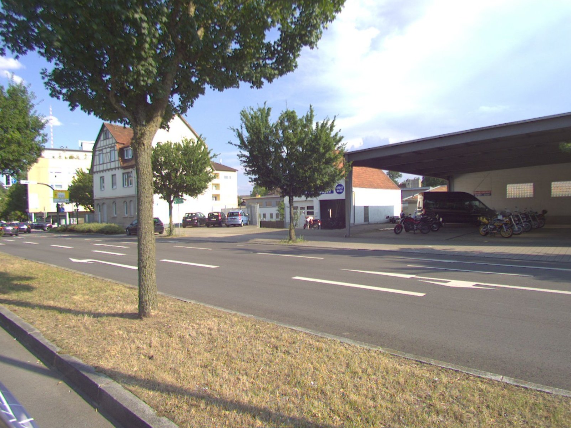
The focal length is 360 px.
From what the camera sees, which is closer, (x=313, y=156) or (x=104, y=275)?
(x=104, y=275)

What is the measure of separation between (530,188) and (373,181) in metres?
13.6

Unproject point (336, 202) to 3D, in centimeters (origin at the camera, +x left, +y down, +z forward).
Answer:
(-535, -114, 3727)

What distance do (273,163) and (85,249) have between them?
10695mm

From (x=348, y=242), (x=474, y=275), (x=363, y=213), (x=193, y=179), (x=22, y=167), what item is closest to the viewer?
(x=474, y=275)

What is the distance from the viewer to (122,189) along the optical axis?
37920 millimetres

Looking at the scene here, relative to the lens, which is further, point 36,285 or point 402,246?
point 402,246

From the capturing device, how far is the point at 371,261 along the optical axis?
11.5 m

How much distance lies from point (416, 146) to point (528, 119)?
4.73m

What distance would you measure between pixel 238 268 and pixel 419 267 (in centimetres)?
512

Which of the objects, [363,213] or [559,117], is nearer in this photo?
[559,117]

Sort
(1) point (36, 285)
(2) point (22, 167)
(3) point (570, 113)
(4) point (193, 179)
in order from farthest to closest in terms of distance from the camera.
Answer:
(4) point (193, 179)
(3) point (570, 113)
(2) point (22, 167)
(1) point (36, 285)

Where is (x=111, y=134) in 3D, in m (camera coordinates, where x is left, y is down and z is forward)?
(19.19, -8.49, 38.93)

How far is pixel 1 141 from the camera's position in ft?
36.1

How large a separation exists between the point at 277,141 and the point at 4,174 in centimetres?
1169

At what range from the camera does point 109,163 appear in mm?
39611

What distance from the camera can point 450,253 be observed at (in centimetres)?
1317

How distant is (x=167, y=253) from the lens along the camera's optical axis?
1522 cm

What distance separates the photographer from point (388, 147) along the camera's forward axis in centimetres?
1950

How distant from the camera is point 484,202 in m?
34.0

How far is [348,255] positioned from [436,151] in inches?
465

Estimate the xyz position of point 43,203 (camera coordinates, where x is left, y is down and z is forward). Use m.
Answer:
(44.93, -1.83, 65.42)

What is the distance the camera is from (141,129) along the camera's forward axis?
13.8ft
